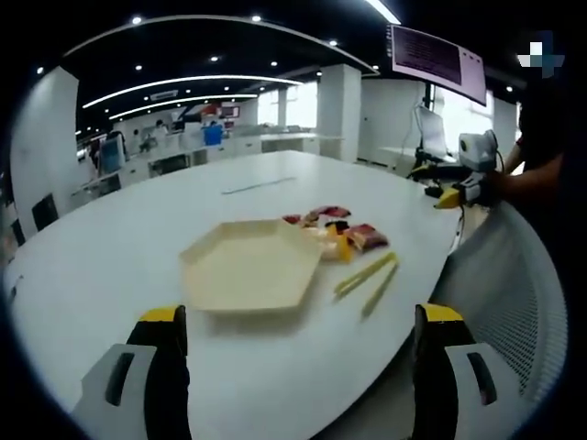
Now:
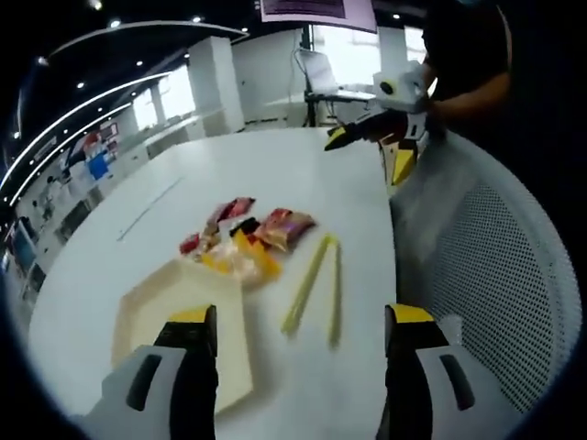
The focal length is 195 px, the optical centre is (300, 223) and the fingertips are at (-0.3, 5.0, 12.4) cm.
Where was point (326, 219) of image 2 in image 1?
[396, 244]
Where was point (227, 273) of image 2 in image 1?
[315, 240]
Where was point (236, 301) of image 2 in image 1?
[312, 260]
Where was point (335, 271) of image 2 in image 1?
[387, 276]
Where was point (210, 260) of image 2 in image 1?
[304, 233]
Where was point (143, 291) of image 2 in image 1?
[238, 229]
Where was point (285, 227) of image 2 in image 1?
[367, 235]
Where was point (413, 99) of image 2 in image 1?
[478, 159]
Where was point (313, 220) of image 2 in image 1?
[387, 240]
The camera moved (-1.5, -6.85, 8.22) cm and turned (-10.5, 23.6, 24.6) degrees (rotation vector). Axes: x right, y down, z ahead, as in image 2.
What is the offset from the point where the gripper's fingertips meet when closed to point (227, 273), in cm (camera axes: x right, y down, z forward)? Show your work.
Same point in image 1: (315, 240)
Lens distortion: small
Without the rotation = (315, 240) rotated by (10.5, -23.6, -24.6) degrees = (233, 214)
Shift in y = 214 - 273 = -59 px
Pixels from centre = 214 - 223 = -9 px
Depth = (focal length × move down - pixels from centre × move ahead) / shift = (195 × (-6.85) - (-9) × 8.22) / (-59) = (-1335.75 - (-73.98)) / (-59) = -1261.77 / (-59) = 21.4 cm
Right of the camera ≈ -8.7 cm
Down from the camera ≈ 5.9 cm
From the fingertips = (right, down, depth) - fingertips = (-8.7, 5.9, 21.4) - (-0.3, 5.0, 12.4) = (-8.4, 0.9, 9.0) cm
If I closed now, would that point be between the fingertips? no
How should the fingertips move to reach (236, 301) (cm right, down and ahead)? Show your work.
Same point in image 1: (312, 260)
Lens distortion: too large to triangulate
Estimated depth ≈ 19.4 cm
Right of the camera ≈ -7.1 cm
Down from the camera ≈ 8.5 cm
From the fingertips = (right, down, depth) - fingertips = (-7.1, 8.5, 19.4) - (-0.3, 5.0, 12.4) = (-6.8, 3.5, 7.0) cm
If I closed now, would that point be between the fingertips? no
